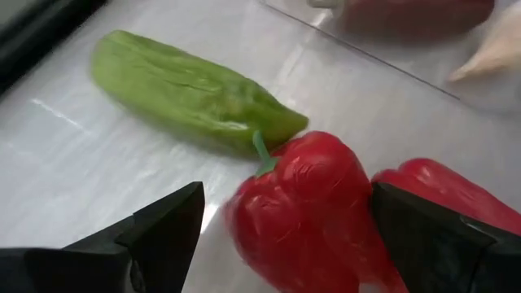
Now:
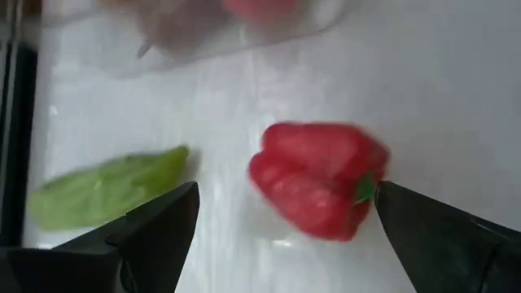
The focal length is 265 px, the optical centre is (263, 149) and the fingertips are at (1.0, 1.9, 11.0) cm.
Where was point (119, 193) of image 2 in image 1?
[224, 108]
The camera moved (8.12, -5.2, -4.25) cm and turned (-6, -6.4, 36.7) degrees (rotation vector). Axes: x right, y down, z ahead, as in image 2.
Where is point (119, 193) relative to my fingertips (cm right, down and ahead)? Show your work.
Same point in image 1: (224, 108)
Lens distortion: small
Corrected for the turn = (224, 108) rotated by (6, 6.4, -36.7) degrees = (226, 104)
Shift in x = 226 − 119 = 107 px
Pixels from centre = 226 − 263 = -37 px
Depth = (focal length × move right − pixels from centre × move ahead) / shift = (265 × 8.12 − (-37) × (-4.25)) / 107 = (2151.8 − 157.25) / 107 = 1994.55 / 107 = 18.6 cm
Right of the camera = (x − centre x) × depth / focal length = (119 − 263) × 18.6 / 265 = -10.1 cm
Down from the camera = (y − centre y) × depth / focal length = (193 − 149) × 18.6 / 265 = 3.1 cm
Offset = (right, down, depth) − fingertips = (-10.1, 3.1, 18.6) − (1.0, 1.9, 11.0) = (-11.1, 1.2, 7.6) cm
Between the fingers? no
